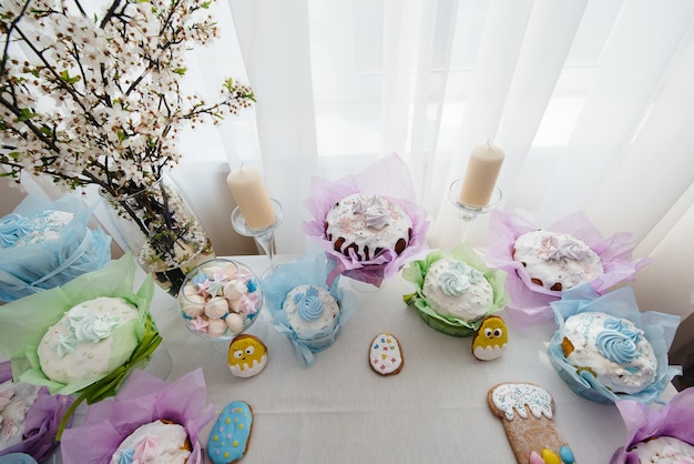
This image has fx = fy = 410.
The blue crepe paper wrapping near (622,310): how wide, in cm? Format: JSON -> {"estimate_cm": 19.2}
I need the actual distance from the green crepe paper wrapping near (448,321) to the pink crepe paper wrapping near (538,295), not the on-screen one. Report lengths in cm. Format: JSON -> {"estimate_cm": 15.1}
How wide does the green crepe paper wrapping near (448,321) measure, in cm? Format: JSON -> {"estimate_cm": 15.7}
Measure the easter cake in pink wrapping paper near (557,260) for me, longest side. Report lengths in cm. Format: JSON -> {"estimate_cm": 13.9}
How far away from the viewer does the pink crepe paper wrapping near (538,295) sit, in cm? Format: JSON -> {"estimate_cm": 62.1}
